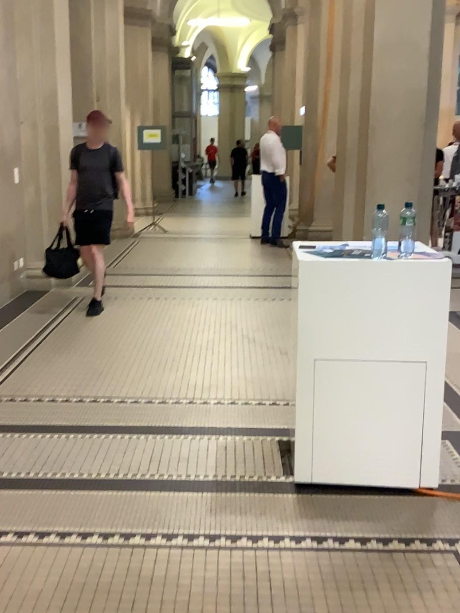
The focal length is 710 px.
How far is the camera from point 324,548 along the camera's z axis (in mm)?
2617

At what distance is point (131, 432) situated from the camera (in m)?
3.68

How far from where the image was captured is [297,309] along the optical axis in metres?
2.91

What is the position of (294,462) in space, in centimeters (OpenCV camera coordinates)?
(28, 67, 308)

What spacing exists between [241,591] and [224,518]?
471 mm

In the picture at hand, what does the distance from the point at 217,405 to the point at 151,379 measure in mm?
609

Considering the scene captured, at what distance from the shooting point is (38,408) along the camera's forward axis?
3999mm

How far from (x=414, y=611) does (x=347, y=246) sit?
4.70 feet

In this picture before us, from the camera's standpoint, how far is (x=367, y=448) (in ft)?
9.83

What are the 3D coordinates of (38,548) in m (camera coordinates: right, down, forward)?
(-0.70, 0.89, 2.60)

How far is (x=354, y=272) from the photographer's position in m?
2.86

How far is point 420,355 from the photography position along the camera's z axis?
9.47ft

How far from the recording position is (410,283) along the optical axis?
284cm

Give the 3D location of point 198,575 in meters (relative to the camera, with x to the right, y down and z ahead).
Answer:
(-0.11, 0.92, 2.46)

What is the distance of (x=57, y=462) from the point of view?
331 cm
